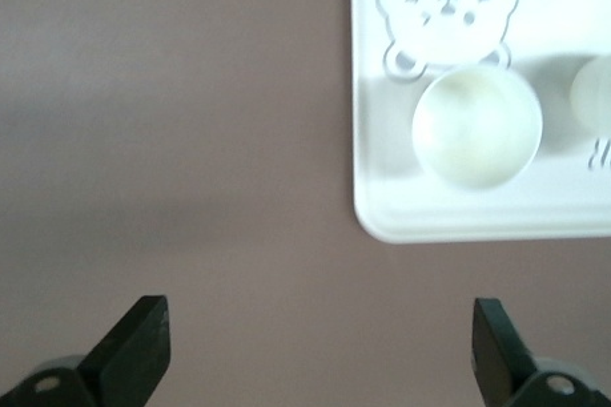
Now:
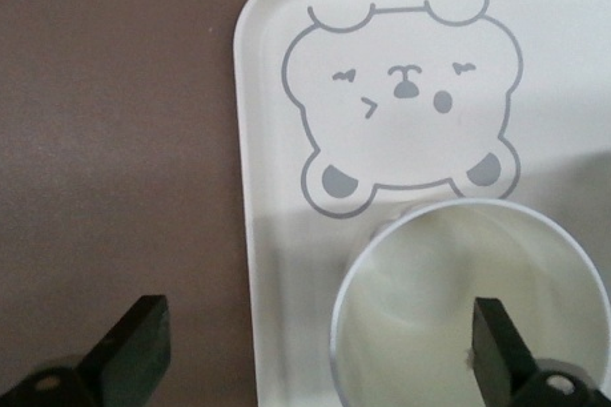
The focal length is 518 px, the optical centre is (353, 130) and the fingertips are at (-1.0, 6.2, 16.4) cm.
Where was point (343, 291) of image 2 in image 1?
[406, 121]
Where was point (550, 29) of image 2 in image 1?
out of view
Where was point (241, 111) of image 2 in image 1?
[354, 15]
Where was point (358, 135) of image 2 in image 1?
[418, 34]
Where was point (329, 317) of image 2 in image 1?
[395, 138]
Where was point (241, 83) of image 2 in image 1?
[355, 0]
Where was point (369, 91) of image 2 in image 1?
[426, 8]
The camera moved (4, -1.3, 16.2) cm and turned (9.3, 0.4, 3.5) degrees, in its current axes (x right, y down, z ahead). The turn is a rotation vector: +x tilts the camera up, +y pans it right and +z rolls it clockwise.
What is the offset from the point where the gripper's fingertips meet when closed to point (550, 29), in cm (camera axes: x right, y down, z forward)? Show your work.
Match in image 1: out of view, so can't triangulate
Depth by eye: about 22.5 cm
Right of the camera = (x - centre x) * depth / focal length = (550 - 353) * 22.5 / 518 = 8.6 cm
Down from the camera = (y - centre y) * depth / focal length = (29 - 130) * 22.5 / 518 = -4.4 cm
From the fingertips = (right, down, depth) - fingertips = (8.6, -4.4, 22.5) - (-1.0, 6.2, 16.4) = (9.6, -10.6, 6.1) cm
Is that point where the fingertips would close? no
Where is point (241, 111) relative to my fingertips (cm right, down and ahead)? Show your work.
Match in image 1: (354, 15)
Lens distortion: small
Corrected for the turn = (354, 15) rotated by (-9.3, -0.4, -3.5) degrees = (346, 101)
Disparity in x = 346 - 241 = 105 px
Pixels from centre = 346 - 353 = -7 px
Depth = (focal length * move right - pixels from centre * move ahead) / disparity = (518 * 4 - (-7) * 16.2) / 105 = (2072 - (-113.4)) / 105 = 2185.4 / 105 = 20.8 cm
Right of the camera = (x - centre x) * depth / focal length = (241 - 353) * 20.8 / 518 = -4.5 cm
Down from the camera = (y - centre y) * depth / focal length = (111 - 130) * 20.8 / 518 = -0.8 cm
From the fingertips = (right, down, depth) - fingertips = (-4.5, -0.8, 20.8) - (-1.0, 6.2, 16.4) = (-3.5, -7.0, 4.4) cm
Is that point where the fingertips would close? no
